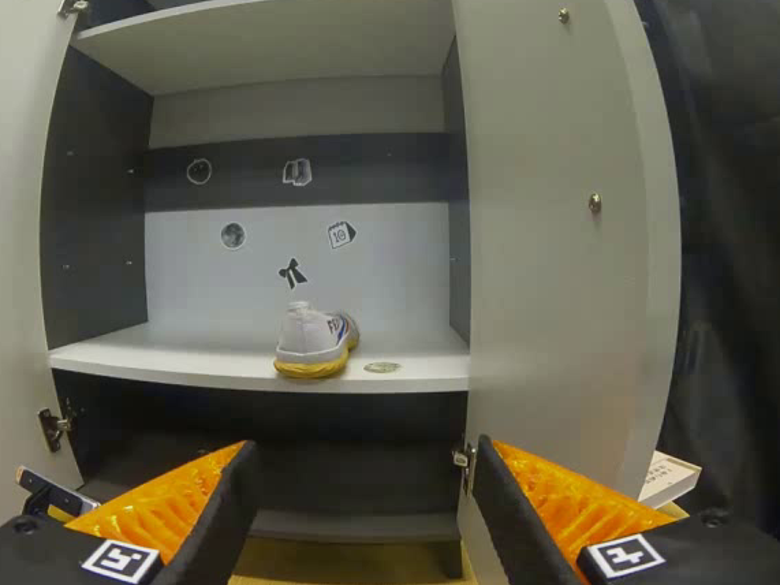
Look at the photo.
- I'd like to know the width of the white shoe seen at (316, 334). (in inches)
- 2.6 in
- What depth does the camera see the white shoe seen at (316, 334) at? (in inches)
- 15.1 in
